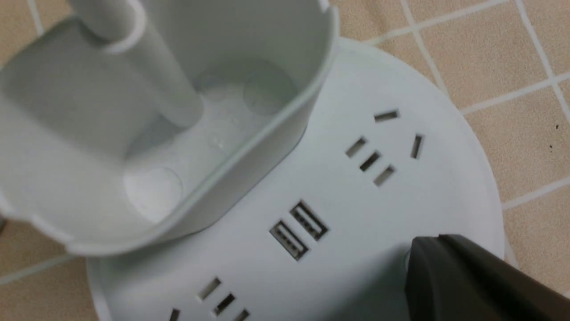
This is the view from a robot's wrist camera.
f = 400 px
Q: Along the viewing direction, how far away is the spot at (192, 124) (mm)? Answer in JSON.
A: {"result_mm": 123}
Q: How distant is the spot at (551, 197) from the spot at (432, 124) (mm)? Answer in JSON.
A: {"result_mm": 62}
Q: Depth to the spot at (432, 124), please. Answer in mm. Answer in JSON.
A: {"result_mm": 120}
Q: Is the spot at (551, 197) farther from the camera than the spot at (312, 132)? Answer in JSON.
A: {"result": true}
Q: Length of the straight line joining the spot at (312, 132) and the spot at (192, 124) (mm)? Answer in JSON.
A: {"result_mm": 37}
